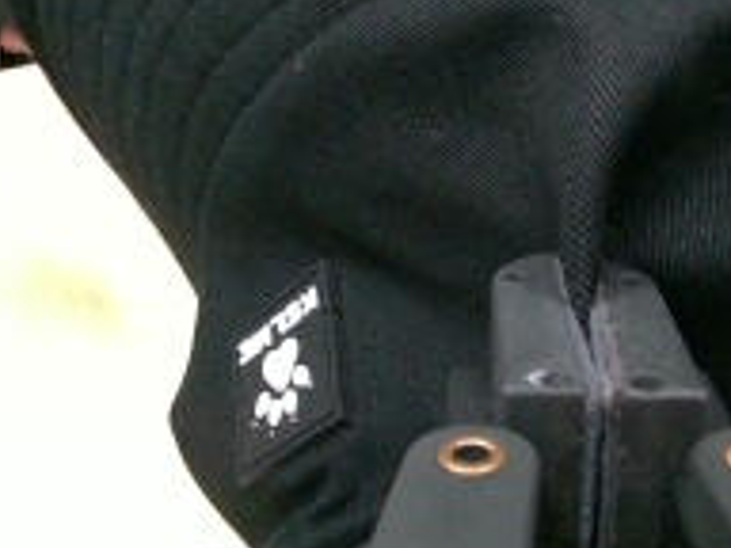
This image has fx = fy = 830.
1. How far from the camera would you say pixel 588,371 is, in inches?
Depth: 3.2 inches.
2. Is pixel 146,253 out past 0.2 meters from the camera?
yep
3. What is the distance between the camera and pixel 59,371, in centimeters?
The camera is 35.6 centimeters from pixel 59,371.
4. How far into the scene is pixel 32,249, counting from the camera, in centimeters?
It's 42.7 centimeters away.
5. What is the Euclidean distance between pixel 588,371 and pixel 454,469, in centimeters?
approx 2.0 centimeters
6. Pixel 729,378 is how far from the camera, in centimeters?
10.3 centimeters or so.
